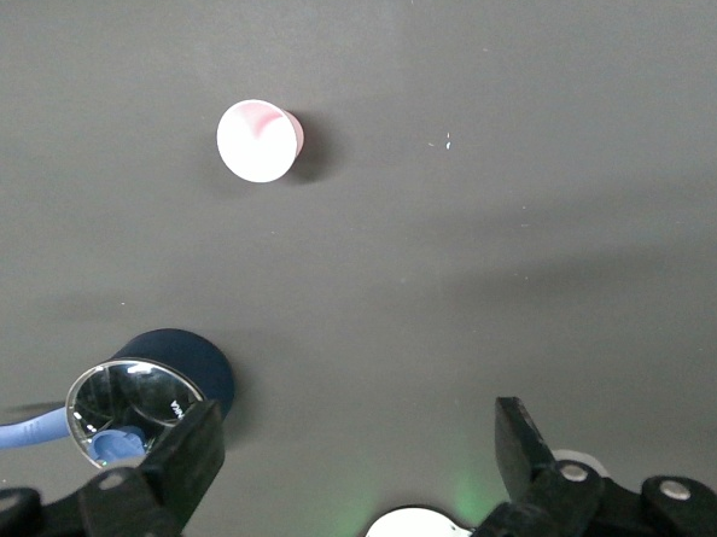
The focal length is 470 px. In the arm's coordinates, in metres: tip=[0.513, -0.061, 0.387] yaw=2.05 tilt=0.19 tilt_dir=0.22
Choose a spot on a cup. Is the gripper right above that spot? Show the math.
Cup: pixel (258, 135)
Where the gripper would land: (397, 214)
Error right in the picture ~ -0.147 m
Error up in the picture ~ 0.094 m
Picture right, in the arm's axes = (cos(yaw), sin(yaw)) = (cos(2.05), sin(2.05)) = (-0.461, 0.887)
Picture up, in the arm's axes = (-sin(yaw), cos(yaw)) = (-0.887, -0.461)
Move = error right * picture right + error up * picture up = -0.147 * (-0.461, 0.887) + 0.094 * (-0.887, -0.461) = (-0.016, -0.174) m
New position = tip + move = (0.513, -0.061) + (-0.016, -0.174) = (0.497, -0.235) m
Distance to move = sqrt((-0.016)**2 + (-0.174)**2) = 0.175 m
Lined up (within 0.02 m)? 0.175 >= 0.02, so no
